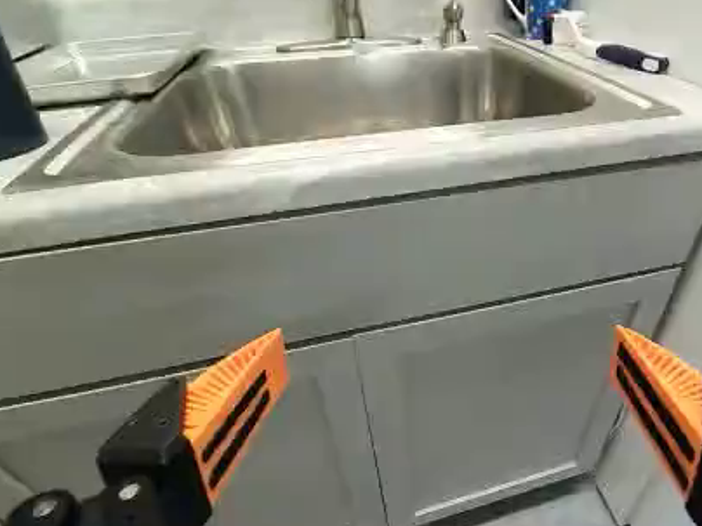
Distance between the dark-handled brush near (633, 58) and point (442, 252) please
43 cm.
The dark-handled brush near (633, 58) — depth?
51 cm.
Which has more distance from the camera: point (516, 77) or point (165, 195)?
Point (516, 77).
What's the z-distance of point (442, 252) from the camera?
42 cm.
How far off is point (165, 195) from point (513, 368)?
46 cm.
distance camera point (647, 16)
51 cm.
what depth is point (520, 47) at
68 cm.
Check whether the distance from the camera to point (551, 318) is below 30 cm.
No.
